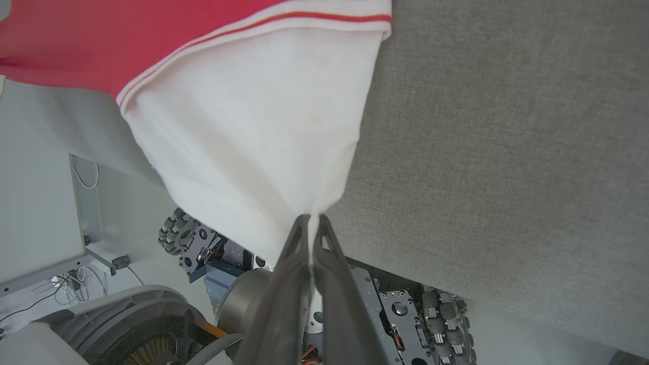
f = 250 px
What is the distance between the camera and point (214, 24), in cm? Maybe 13 centimetres.
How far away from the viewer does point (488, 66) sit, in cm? I'd say 11 centimetres.
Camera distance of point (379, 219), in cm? The depth is 16 centimetres.
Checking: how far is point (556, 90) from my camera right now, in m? Depth: 0.10 metres.
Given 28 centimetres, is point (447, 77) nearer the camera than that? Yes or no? Yes.
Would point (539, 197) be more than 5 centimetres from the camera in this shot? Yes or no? Yes.
